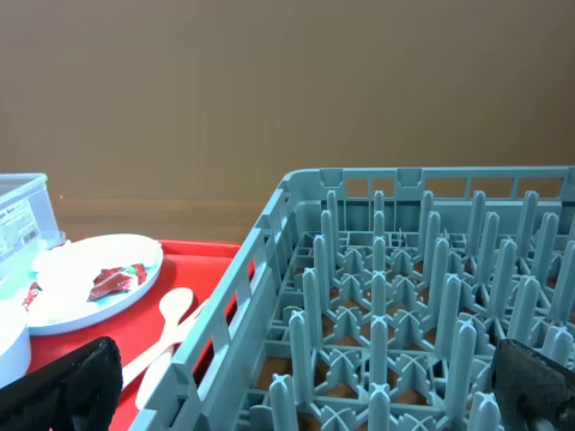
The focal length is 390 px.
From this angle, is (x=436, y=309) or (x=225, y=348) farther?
(x=436, y=309)

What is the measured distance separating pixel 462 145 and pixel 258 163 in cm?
31.7

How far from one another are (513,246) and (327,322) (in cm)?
17.4

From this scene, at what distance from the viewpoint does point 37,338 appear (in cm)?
39.2

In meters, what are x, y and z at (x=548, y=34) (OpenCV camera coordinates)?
(0.329, -0.229, 0.469)

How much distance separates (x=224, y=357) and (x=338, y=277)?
191mm

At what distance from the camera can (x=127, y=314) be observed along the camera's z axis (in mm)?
414

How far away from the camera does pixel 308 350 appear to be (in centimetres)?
26.5

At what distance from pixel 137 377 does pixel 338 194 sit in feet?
0.969

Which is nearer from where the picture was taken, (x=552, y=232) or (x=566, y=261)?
(x=566, y=261)

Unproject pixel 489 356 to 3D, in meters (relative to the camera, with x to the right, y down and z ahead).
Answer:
(0.164, 0.115, 0.307)

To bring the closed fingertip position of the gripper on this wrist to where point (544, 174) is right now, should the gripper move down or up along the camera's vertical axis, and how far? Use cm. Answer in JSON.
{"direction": "up", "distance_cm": 8.1}

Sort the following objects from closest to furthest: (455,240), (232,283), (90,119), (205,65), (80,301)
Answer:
(232,283) < (80,301) < (455,240) < (205,65) < (90,119)

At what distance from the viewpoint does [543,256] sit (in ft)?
1.194

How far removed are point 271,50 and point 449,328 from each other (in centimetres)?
44.7

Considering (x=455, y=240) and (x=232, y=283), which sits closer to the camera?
(x=232, y=283)

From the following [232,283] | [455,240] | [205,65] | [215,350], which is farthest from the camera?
[205,65]

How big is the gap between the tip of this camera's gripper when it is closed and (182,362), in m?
0.141

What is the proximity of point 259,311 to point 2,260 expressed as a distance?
35.5cm

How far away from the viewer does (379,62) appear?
1.750 feet

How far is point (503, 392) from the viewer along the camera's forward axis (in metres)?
0.087

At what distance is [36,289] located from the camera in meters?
0.444

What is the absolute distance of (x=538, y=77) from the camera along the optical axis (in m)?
0.493

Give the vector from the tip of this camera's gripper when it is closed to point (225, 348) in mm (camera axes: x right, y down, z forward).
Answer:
(-46, 56, 171)

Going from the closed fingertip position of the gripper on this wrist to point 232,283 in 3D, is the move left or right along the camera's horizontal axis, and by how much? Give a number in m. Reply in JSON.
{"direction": "left", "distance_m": 0.043}

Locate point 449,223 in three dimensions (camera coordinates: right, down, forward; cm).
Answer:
(20.0, 1.0, 46.9)

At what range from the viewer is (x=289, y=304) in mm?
393
